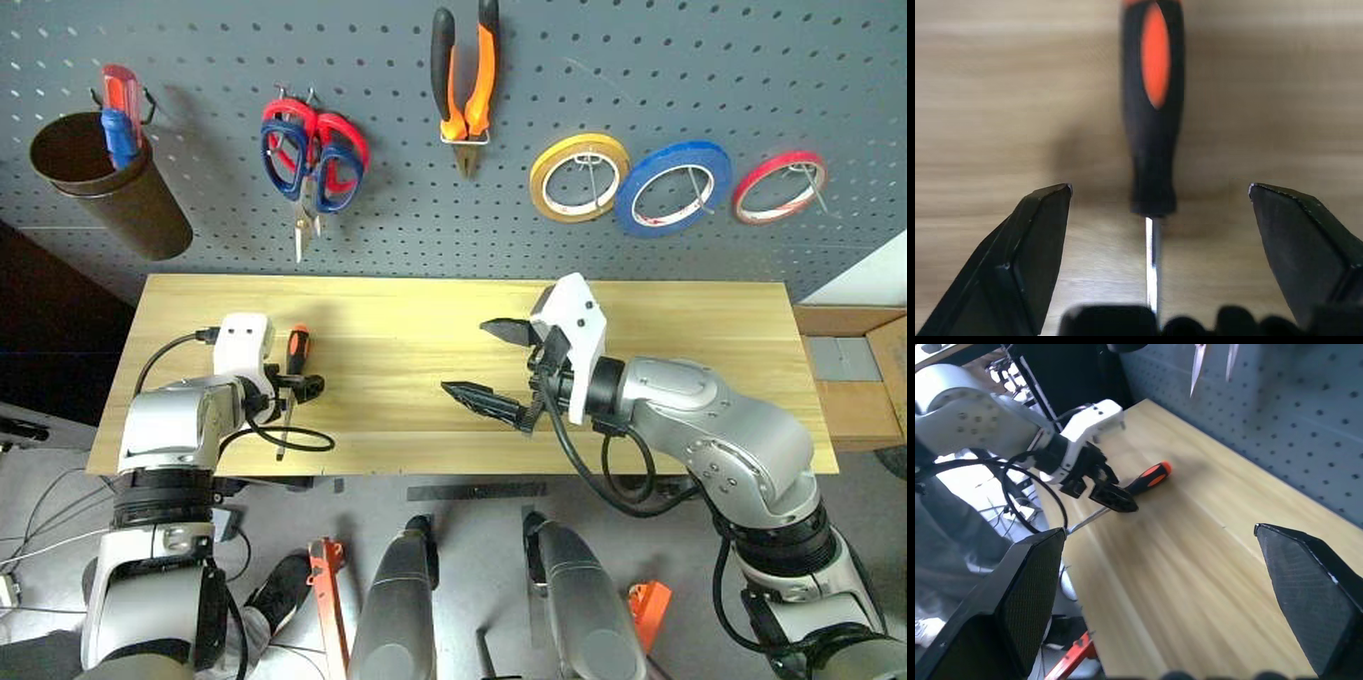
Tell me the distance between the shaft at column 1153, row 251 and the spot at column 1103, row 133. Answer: Best guess: 5.7cm.
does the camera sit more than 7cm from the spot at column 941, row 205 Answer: Yes
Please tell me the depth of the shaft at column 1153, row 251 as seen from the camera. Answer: 12.2cm, roughly.
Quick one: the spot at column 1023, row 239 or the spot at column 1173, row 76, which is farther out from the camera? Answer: The spot at column 1173, row 76 is deeper.
